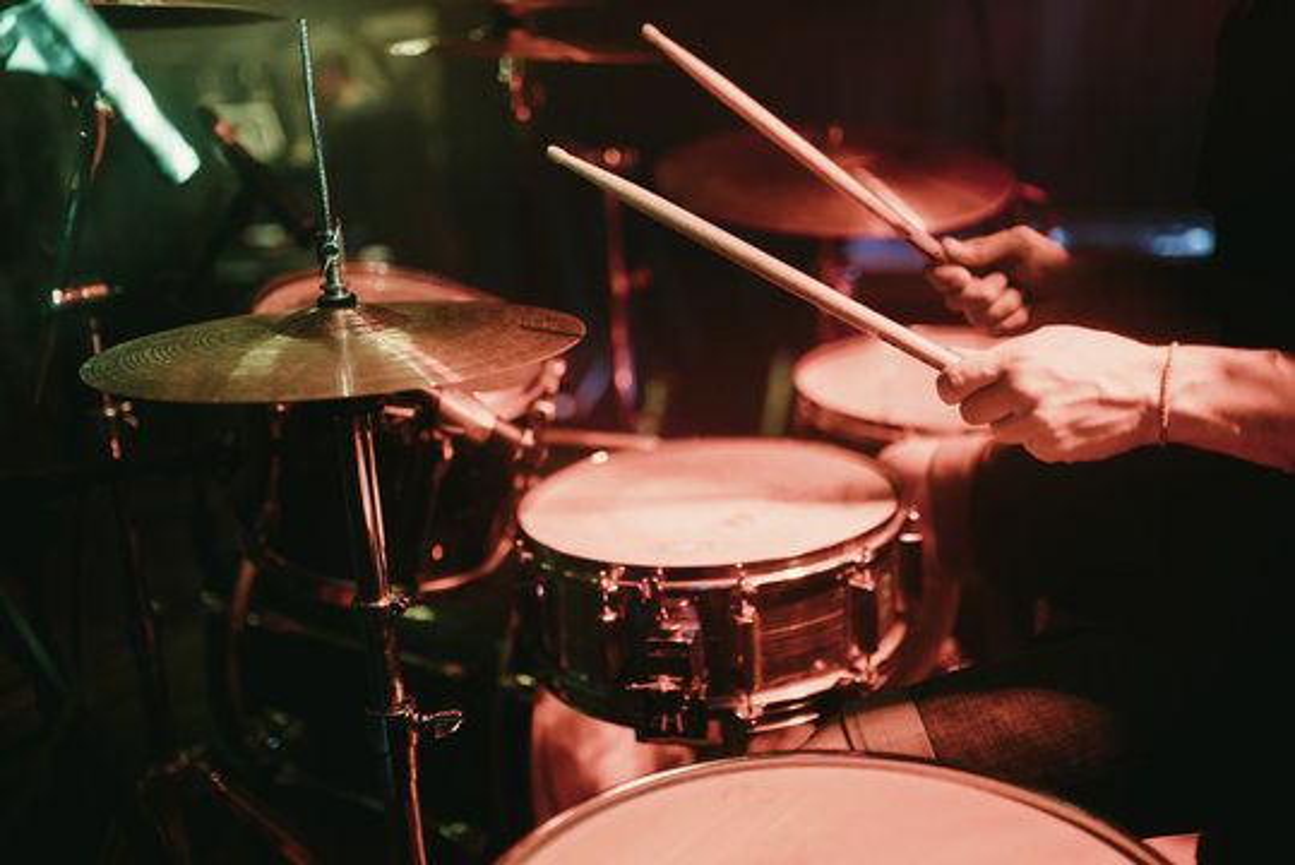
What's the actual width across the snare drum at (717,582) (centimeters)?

32.8 cm

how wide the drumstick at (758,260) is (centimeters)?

1.6 cm

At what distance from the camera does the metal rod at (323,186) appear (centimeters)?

103.0 cm

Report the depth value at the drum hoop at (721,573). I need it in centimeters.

116.6 cm

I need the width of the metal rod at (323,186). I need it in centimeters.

0.7 cm

